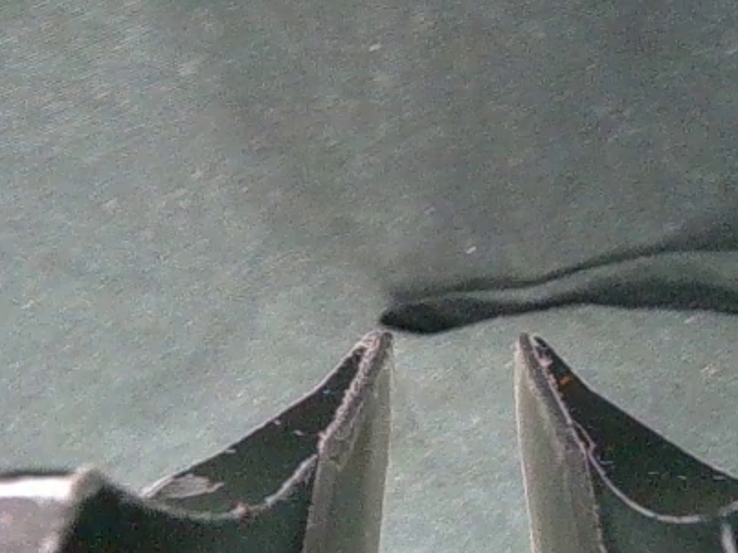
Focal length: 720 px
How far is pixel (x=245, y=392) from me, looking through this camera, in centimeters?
19.9 centimetres.
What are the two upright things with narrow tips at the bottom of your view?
My gripper's fingers
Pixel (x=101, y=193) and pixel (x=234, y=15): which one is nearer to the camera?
Pixel (x=234, y=15).
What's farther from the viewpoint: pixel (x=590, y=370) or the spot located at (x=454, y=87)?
Pixel (x=590, y=370).
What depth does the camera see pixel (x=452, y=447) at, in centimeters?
19.5 centimetres.
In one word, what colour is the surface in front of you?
Green
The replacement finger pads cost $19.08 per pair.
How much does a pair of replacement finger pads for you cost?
A pair of replacement finger pads costs $19.08.
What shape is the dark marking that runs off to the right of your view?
It is a long, wavy streak that splits into two branches towards the right.
